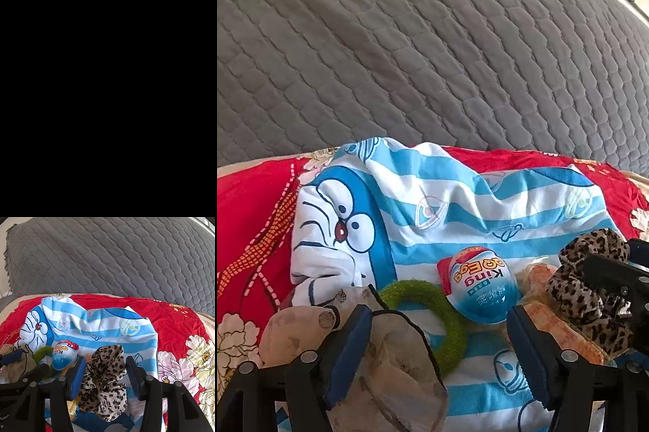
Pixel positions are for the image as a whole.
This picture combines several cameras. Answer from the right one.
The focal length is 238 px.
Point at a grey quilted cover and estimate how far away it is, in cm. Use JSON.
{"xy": [446, 68], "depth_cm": 33.0}
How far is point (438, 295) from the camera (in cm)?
17.3
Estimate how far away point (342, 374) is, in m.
0.071
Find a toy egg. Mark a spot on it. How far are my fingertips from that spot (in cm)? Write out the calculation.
Where the fingertips would meet: at (441, 307), depth: about 13.1 cm
Toy egg: at (478, 286), depth: about 15.1 cm
Ahead = object depth - fingertip depth = 15.1 - 13.1 = 2.0 cm
Right of the fingertips: about 2.4 cm
Down from the fingertips: about -0.9 cm
Straight-line distance = sqrt(ahead^2 + right^2 + down^2) = sqrt(2.0^2 + 2.4^2 + (-0.9)^2) = 3.3 cm
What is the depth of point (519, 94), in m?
0.381
